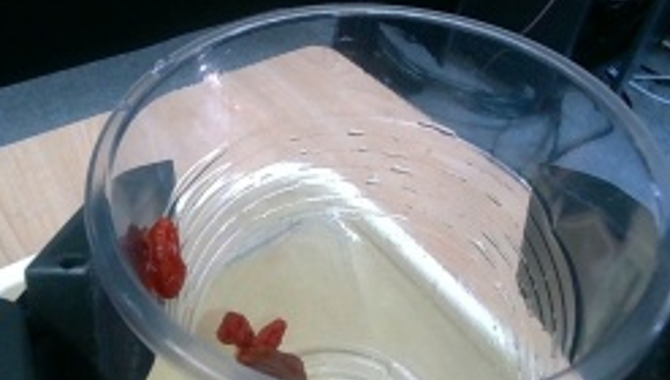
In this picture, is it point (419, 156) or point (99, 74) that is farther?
point (99, 74)

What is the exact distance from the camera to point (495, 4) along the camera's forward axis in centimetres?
147.9

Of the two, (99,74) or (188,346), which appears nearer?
(188,346)

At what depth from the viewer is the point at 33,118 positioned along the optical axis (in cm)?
137.0

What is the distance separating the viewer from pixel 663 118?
171.6cm

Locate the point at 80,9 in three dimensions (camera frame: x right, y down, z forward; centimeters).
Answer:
(-63.0, -44.6, 140.1)

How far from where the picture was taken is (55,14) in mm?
1376

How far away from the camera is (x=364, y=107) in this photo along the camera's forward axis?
0.441 ft

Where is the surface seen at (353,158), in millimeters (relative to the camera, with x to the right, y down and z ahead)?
(4, -8, 143)

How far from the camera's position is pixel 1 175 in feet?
1.404

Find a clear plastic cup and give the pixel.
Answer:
(383, 261)

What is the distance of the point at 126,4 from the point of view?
1463mm

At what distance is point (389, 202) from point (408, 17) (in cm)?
4.9

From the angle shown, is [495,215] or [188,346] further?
[495,215]

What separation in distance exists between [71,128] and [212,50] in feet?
1.391

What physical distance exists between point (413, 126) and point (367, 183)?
2.0 cm

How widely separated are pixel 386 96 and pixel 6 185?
386mm

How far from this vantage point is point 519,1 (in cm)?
142.3
